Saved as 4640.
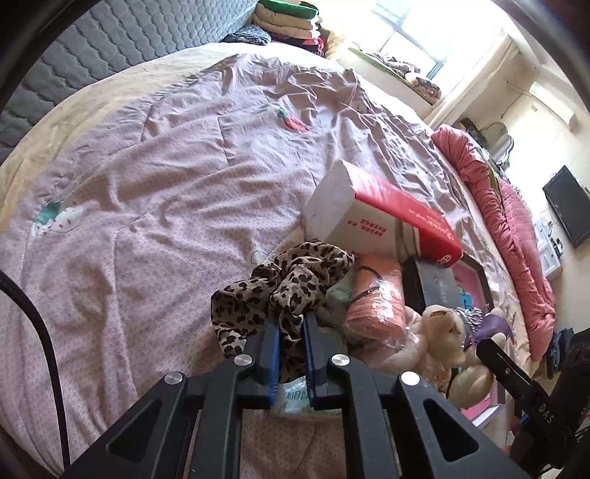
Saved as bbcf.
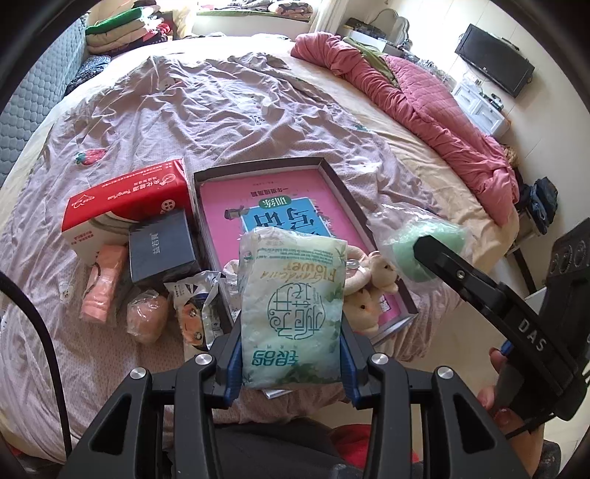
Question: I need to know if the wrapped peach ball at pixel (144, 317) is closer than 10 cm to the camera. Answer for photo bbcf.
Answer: No.

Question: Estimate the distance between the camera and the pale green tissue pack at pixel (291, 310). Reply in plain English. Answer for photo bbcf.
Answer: 9.4 cm.

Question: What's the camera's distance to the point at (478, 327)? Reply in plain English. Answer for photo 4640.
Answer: The camera is 13.0 cm from the point at (478, 327).

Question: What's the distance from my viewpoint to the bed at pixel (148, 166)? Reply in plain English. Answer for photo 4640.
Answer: About 18.0 cm from the camera.

